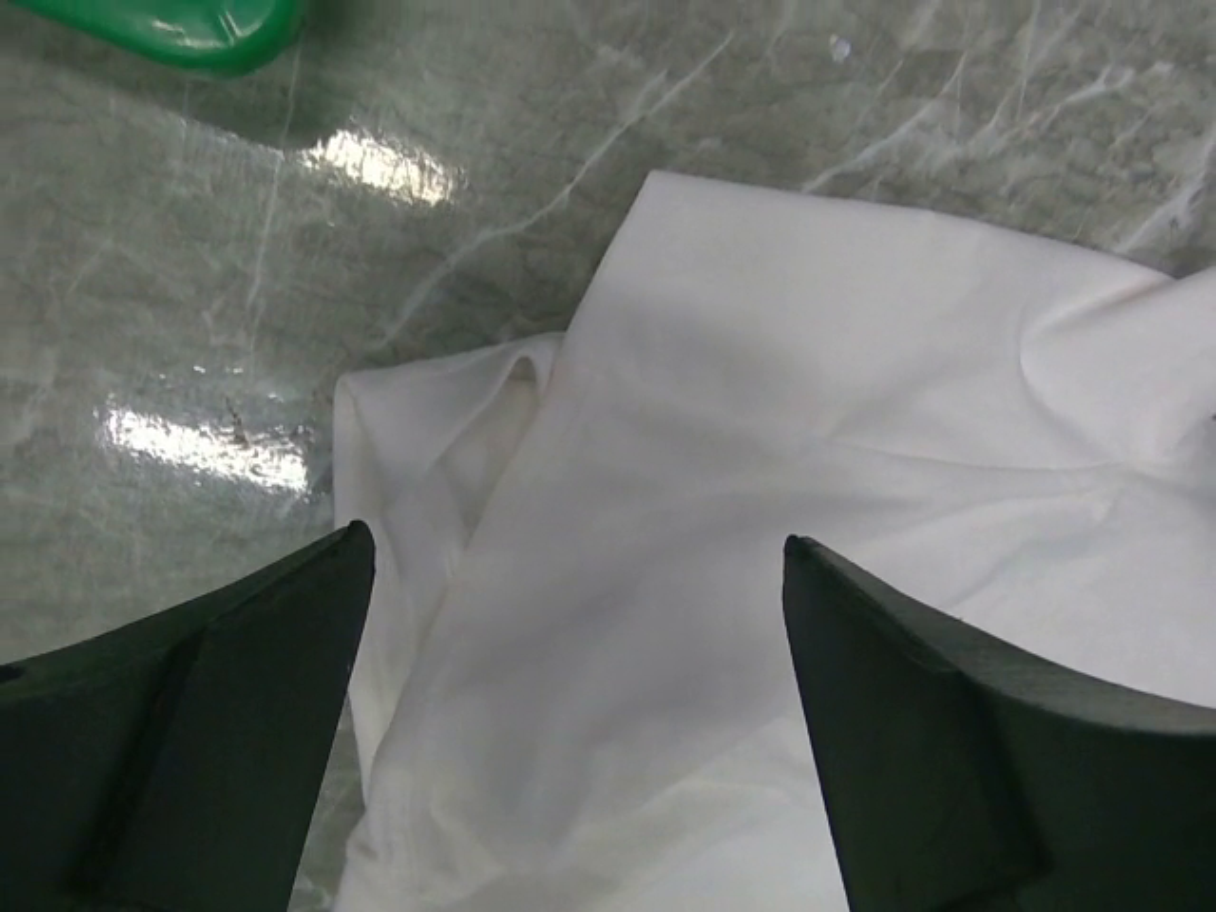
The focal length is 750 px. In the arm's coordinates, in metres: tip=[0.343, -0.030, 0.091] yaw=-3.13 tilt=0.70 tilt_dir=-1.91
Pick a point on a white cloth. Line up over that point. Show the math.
White cloth: pixel (969, 403)
Going straight down, the gripper lands at: (516, 461)
Gap right in the image ≈ 0.150 m
Gap up in the image ≈ 0.013 m
Image right, in the arm's axes = (cos(yaw), sin(yaw)) = (cos(-3.13), sin(-3.13)) = (-1.000, -0.012)
Image up, in the arm's axes = (-sin(yaw), cos(yaw)) = (0.012, -1.000)
Move = gap right * image right + gap up * image up = 0.150 * (-1.000, -0.012) + 0.013 * (0.012, -1.000) = (-0.150, -0.015) m
Target = tip + move = (0.343, -0.030) + (-0.150, -0.015) = (0.193, -0.045) m
Distance to move = sqrt((-0.150)^2 + (-0.015)^2) = 0.151 m
Lined up before the move (within 0.02 m)? 0.151 >= 0.02, so no
